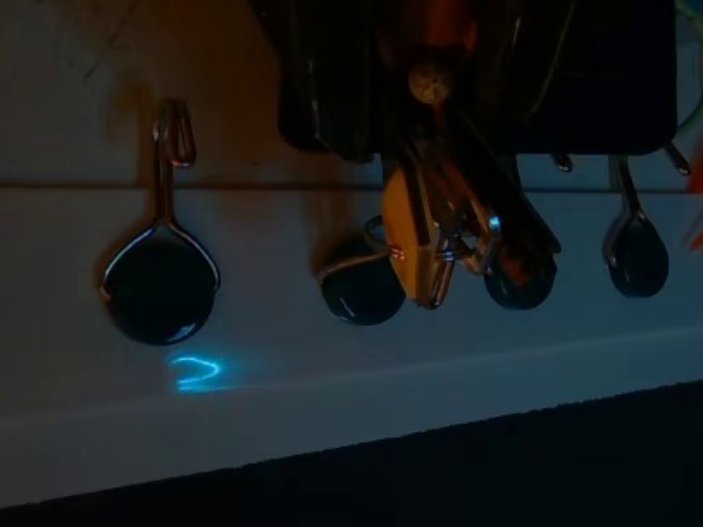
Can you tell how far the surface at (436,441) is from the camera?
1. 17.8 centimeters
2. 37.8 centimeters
1

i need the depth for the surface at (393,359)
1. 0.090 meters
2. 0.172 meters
2

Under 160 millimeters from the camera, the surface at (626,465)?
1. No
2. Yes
1

